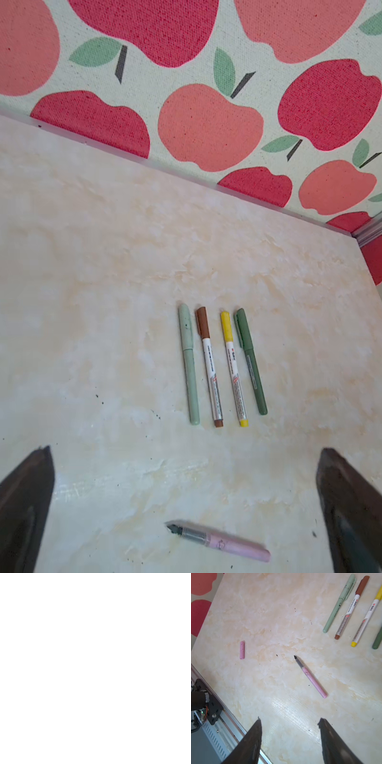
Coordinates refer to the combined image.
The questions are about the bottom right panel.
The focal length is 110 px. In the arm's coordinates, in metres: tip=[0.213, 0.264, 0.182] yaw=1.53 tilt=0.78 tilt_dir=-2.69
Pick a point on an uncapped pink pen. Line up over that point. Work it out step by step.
Uncapped pink pen: pixel (311, 677)
Going straight down, the gripper lands at: (320, 701)
Error right in the picture ≈ -0.016 m
Error up in the picture ≈ 0.051 m
Picture right, in the arm's axes = (cos(yaw), sin(yaw)) = (cos(1.53), sin(1.53)) = (0.041, 0.999)
Picture up, in the arm's axes = (-sin(yaw), cos(yaw)) = (-0.999, 0.041)
Move = error right × picture right + error up × picture up = -0.016 × (0.041, 0.999) + 0.051 × (-0.999, 0.041) = (-0.052, -0.014) m
Goal = tip + move = (0.213, 0.264) + (-0.052, -0.014) = (0.161, 0.250) m
Distance to move = √((-0.052)² + (-0.014)²) = 0.054 m
Lined up before moving (within 0.02 m)? 0.054 ≥ 0.02, so no
